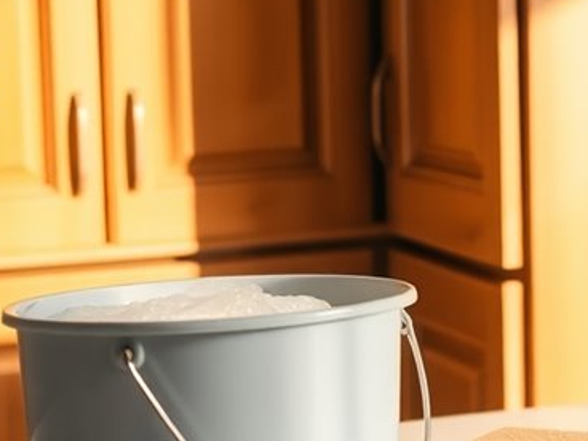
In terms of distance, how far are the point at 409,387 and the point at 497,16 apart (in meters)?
0.50

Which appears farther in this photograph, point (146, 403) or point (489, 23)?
point (489, 23)

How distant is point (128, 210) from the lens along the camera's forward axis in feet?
6.46

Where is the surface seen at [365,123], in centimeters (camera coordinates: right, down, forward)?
(9, -12, 208)

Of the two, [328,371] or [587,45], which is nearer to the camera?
[328,371]

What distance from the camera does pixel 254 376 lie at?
2.09ft

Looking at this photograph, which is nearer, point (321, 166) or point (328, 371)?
point (328, 371)

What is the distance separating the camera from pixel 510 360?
1805mm

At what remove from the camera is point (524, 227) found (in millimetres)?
1780

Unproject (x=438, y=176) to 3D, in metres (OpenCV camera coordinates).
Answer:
(0.17, -0.05, 1.93)

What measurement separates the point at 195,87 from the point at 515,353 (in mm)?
514

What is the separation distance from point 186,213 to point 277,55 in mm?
230

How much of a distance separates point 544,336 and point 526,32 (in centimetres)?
33

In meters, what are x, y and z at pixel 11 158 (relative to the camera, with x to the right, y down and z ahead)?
(-0.33, -0.07, 1.93)

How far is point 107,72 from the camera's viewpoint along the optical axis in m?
1.95

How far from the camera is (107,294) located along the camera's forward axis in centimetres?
73

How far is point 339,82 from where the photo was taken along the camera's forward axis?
81.0 inches

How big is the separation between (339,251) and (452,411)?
252 mm

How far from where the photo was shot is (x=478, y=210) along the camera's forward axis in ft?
6.02

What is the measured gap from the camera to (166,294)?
0.75 meters

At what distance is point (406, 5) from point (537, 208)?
0.36 meters
